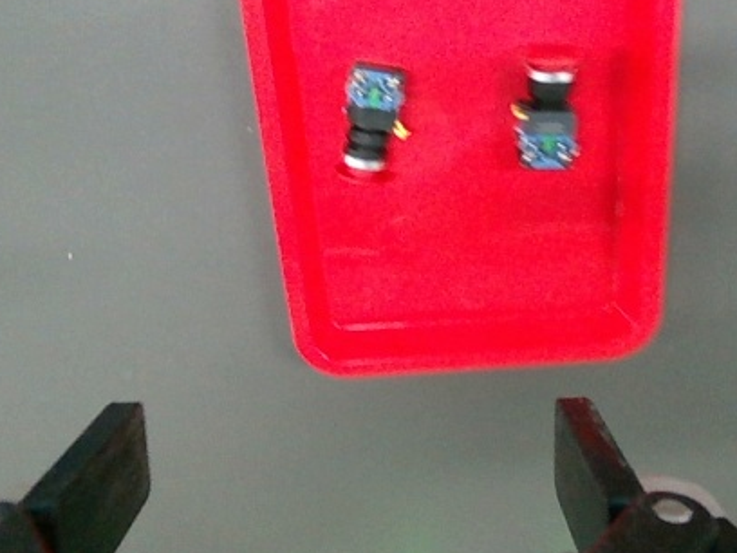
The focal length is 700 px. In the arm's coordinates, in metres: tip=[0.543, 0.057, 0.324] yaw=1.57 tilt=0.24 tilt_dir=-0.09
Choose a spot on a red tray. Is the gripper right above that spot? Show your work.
Red tray: pixel (461, 259)
Spot straight below the gripper: (391, 123)
Offset right in the picture ≈ 0.049 m
Offset up in the picture ≈ -0.108 m
Picture right, in the arm's axes = (cos(yaw), sin(yaw)) = (cos(1.57), sin(1.57)) = (0.001, 1.000)
Picture up, in the arm's axes = (-sin(yaw), cos(yaw)) = (-1.000, 0.001)
Move = offset right × picture right + offset up × picture up = 0.049 × (0.001, 1.000) + (-0.108) × (-1.000, 0.001) = (0.108, 0.049) m
Target = tip + move = (0.543, 0.057) + (0.108, 0.049) = (0.651, 0.106) m
Length of the move = √(0.108² + 0.049²) = 0.119 m
Lined up (within 0.02 m)? 0.119 ≥ 0.02, so no
